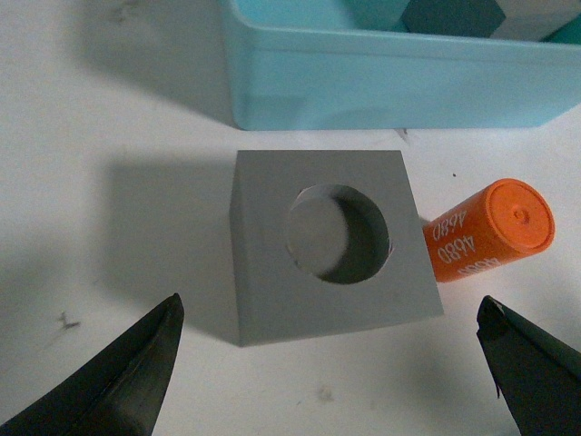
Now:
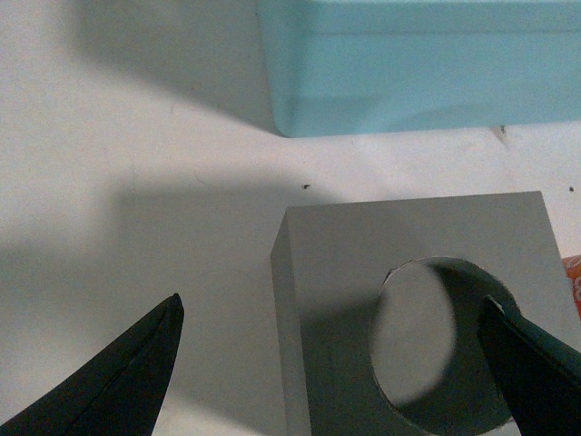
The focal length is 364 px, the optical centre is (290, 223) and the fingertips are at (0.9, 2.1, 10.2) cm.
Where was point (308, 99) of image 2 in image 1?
[255, 97]
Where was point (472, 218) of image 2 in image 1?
[355, 163]
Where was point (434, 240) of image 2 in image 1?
[330, 174]
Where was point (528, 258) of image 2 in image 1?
[390, 189]
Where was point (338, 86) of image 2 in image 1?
[276, 88]
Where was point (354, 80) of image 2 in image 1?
[286, 84]
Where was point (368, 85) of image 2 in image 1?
[297, 89]
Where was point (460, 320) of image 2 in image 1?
[351, 232]
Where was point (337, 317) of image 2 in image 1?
[268, 214]
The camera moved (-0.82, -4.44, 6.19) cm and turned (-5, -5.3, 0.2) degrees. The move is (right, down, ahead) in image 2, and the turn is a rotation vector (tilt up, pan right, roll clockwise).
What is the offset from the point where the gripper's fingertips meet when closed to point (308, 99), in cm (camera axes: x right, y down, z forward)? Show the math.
Same point in image 1: (255, 97)
Lens distortion: small
Without the rotation = (255, 97) rotated by (5, 5.3, -0.2) degrees = (288, 61)
Shift in y = 61 - 99 = -38 px
Pixels from centre = 61 - 223 = -162 px
Depth = (focal length × move down - pixels from centre × move ahead) / shift = (364 × (-4.44) - (-162) × 6.19) / (-38) = (-1616.16 - (-1002.78)) / (-38) = -613.38 / (-38) = 16.1 cm
Right of the camera = (x - centre x) × depth / focal length = (308 - 290) × 16.1 / 364 = 0.8 cm
Down from the camera = (y - centre y) × depth / focal length = (99 - 223) × 16.1 / 364 = -5.5 cm
Offset = (right, down, depth) - fingertips = (0.8, -5.5, 16.1) - (0.9, 2.1, 10.2) = (-0.1, -7.6, 5.9) cm
If I closed now, would that point be between the fingertips? no
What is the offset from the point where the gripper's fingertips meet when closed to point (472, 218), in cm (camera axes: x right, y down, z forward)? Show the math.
Same point in image 1: (355, 163)
Lens distortion: small
Without the rotation = (355, 163) rotated by (5, 5.3, -0.2) degrees = (392, 128)
Shift in y = 128 - 218 = -90 px
Pixels from centre = 128 - 223 = -95 px
Depth = (focal length × move down - pixels from centre × move ahead) / shift = (364 × (-4.44) - (-95) × 6.19) / (-90) = (-1616.16 - (-588.05)) / (-90) = -1028.11 / (-90) = 11.4 cm
Right of the camera = (x - centre x) × depth / focal length = (472 - 290) × 11.4 / 364 = 5.7 cm
Down from the camera = (y - centre y) × depth / focal length = (218 - 223) × 11.4 / 364 = -0.2 cm
Offset = (right, down, depth) - fingertips = (5.7, -0.2, 11.4) - (0.9, 2.1, 10.2) = (4.8, -2.3, 1.2) cm
If I closed now, would that point be between the fingertips? no
